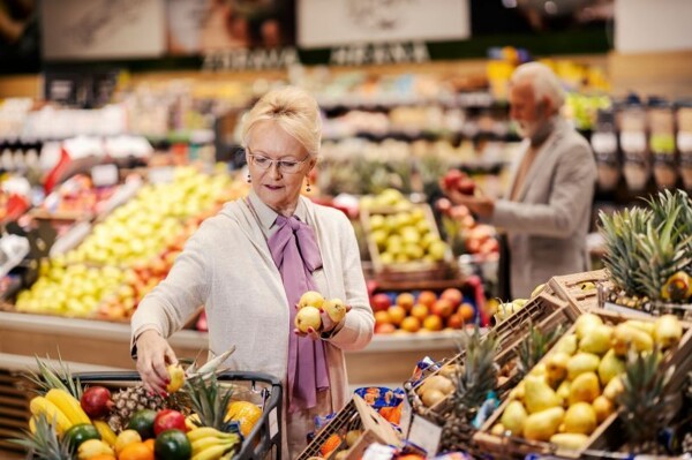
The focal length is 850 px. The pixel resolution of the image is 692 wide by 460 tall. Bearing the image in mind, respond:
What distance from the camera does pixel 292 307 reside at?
252 centimetres

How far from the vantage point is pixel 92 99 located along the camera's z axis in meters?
9.71

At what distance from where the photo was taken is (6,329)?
14.8 ft

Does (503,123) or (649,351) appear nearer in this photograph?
(649,351)

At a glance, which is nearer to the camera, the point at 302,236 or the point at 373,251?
the point at 302,236

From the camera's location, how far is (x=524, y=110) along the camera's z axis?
4.26 m

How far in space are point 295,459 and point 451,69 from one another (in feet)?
29.9

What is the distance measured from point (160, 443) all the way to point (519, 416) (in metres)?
0.80

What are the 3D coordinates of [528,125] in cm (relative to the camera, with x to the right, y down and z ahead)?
(93, -53, 429)

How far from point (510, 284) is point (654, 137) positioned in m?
2.28

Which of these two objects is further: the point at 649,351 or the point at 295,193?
the point at 295,193

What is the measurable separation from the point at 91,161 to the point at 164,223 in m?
1.15

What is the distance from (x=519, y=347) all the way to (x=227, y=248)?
36.0 inches

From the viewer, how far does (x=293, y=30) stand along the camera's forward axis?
11695mm

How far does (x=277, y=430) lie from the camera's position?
7.14 ft

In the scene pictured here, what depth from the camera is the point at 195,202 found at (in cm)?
542

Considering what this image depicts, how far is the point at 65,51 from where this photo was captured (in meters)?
12.8

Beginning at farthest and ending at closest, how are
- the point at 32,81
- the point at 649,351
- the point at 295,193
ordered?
the point at 32,81 > the point at 295,193 > the point at 649,351

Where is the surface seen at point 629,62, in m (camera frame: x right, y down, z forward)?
(2.93, -1.73, 8.77)

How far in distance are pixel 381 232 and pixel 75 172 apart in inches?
95.0

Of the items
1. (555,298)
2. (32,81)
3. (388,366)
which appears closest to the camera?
(555,298)

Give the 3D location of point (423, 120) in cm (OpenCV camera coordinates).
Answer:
(88, -123, 955)

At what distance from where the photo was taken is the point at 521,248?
4328 millimetres
